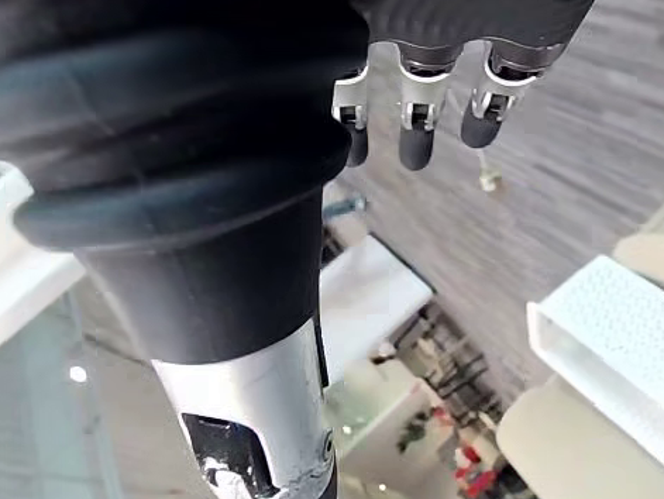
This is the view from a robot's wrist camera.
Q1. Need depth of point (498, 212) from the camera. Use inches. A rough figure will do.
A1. 71 inches

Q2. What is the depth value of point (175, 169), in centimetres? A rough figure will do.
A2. 5 centimetres

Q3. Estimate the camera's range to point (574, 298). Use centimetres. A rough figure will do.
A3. 62 centimetres

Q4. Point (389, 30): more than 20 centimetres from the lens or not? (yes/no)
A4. no

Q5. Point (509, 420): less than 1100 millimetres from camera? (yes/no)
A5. yes

